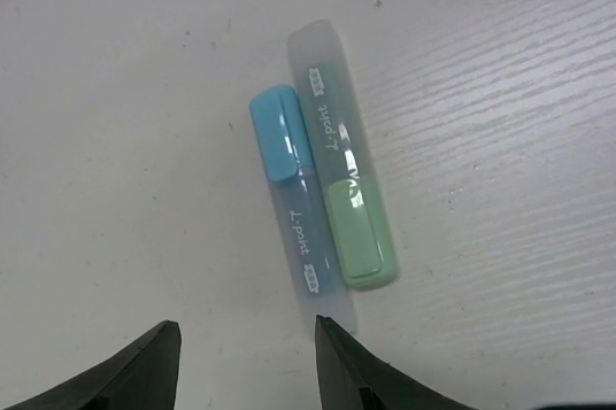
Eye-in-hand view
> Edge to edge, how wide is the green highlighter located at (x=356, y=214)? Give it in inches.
0.9
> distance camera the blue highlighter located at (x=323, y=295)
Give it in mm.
204
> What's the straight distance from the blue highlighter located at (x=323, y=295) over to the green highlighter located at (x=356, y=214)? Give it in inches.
1.6
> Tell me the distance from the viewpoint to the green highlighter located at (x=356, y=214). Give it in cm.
18.8
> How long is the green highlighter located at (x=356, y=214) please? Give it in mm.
126
